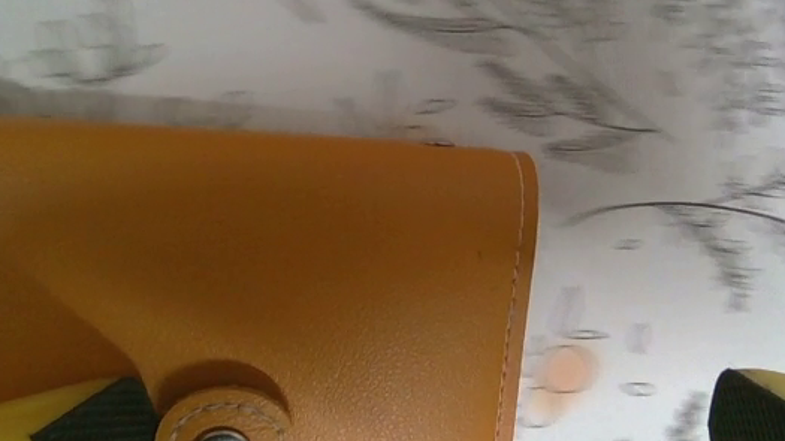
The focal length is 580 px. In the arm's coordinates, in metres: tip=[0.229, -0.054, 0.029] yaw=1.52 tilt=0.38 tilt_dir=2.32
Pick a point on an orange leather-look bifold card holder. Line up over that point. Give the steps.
Orange leather-look bifold card holder: pixel (308, 296)
Spot straight below the gripper: (413, 375)
Error right in the image ≈ -0.017 m
Error up in the image ≈ 0.017 m
Image right, in the arm's axes = (cos(yaw), sin(yaw)) = (cos(1.52), sin(1.52)) = (0.051, 0.999)
Image up, in the arm's axes = (-sin(yaw), cos(yaw)) = (-0.999, 0.051)
Move = error right × image right + error up × image up = -0.017 × (0.051, 0.999) + 0.017 × (-0.999, 0.051) = (-0.018, -0.016) m
Goal = tip + move = (0.229, -0.054) + (-0.018, -0.016) = (0.211, -0.070) m
Length of the move = √((-0.018)² + (-0.016)²) = 0.024 m
Lined up already (within 0.02 m)? 0.024 ≥ 0.02, so no
